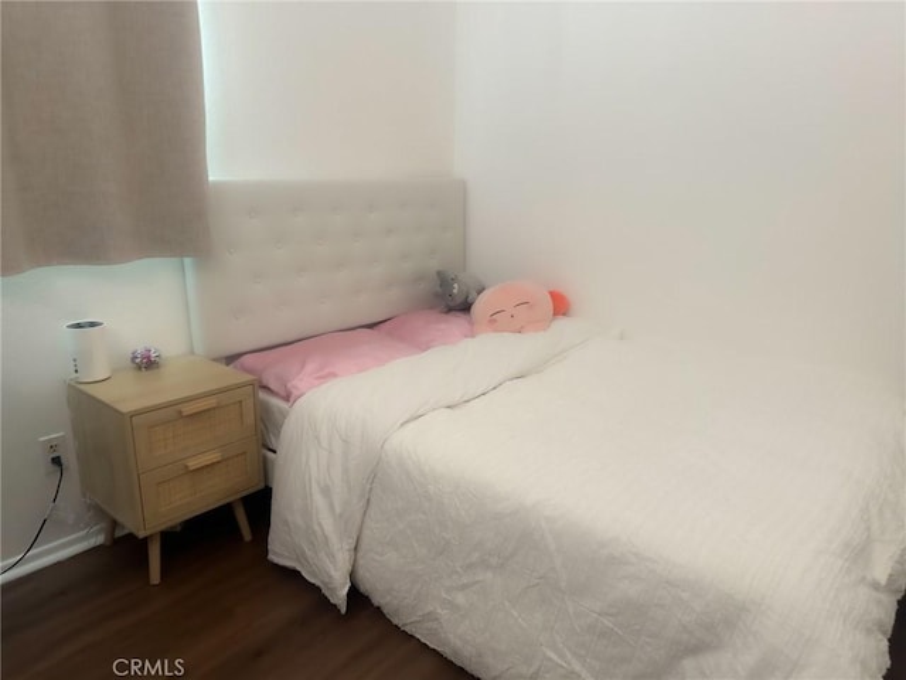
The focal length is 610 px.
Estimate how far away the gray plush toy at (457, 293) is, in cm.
275.2
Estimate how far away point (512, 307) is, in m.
2.514
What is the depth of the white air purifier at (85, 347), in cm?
179.8
